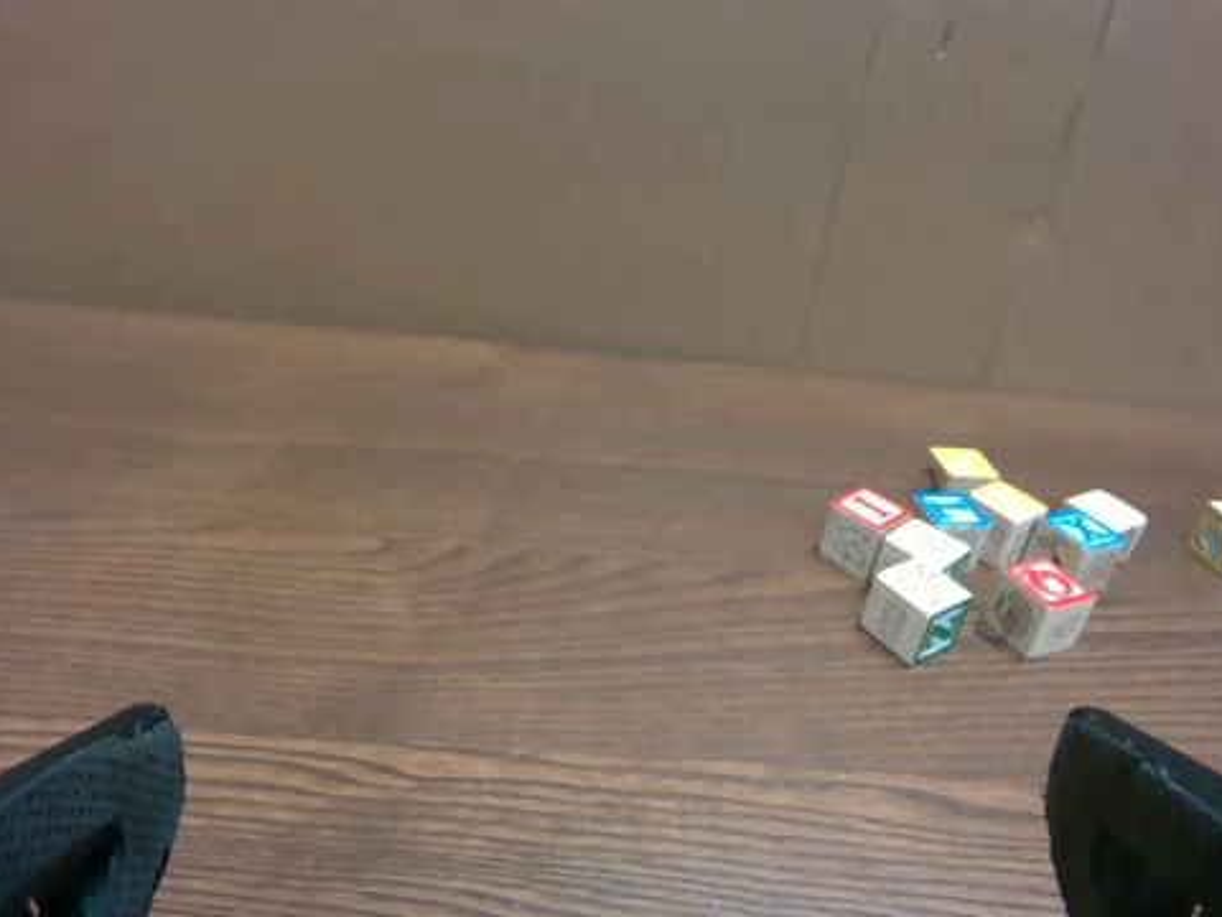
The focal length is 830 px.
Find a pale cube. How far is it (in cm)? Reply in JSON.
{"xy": [1039, 607], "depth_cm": 35.9}
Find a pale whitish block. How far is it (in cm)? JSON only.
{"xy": [915, 612], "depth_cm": 34.8}
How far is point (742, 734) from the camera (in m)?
0.316
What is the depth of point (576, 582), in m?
0.387
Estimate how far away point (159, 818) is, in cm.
9.2
